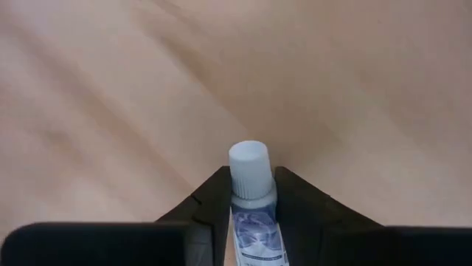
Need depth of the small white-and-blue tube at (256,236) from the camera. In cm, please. 10.0 cm
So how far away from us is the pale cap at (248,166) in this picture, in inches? 3.6 in
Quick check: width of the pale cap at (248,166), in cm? 1.6 cm
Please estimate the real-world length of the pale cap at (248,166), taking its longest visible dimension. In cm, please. 2.4 cm
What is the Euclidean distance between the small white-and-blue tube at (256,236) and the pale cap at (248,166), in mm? 32 mm
